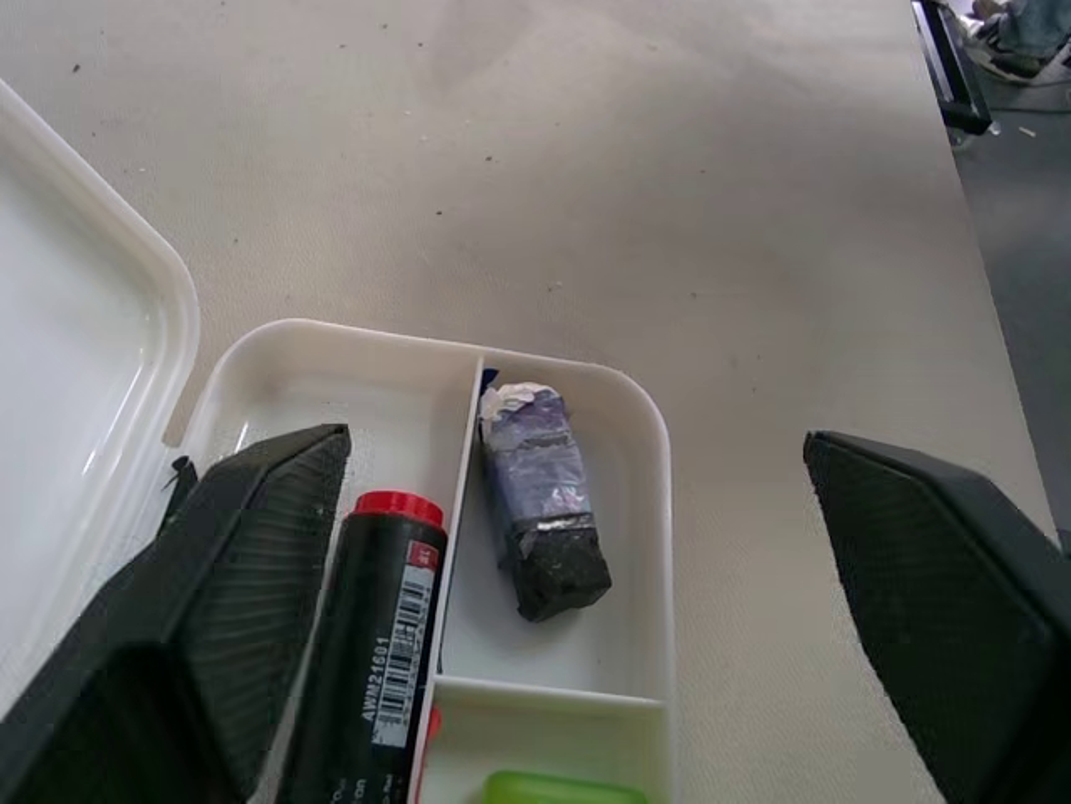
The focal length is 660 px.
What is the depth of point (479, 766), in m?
0.12
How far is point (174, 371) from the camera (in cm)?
13.0
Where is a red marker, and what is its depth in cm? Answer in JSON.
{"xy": [375, 639], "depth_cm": 10.9}
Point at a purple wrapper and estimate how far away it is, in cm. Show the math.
Location: (539, 503)
Edge pixels: (509, 383), (564, 610)
Apparent size = sqrt((564 - 509)^2 + (610 - 383)^2) = 234 px
Real size ≈ 4.8 cm
Distance from the camera = focal length * real size / apparent size = 660 * 4.8 / 234 = 13.5 cm
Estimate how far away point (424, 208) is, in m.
0.18
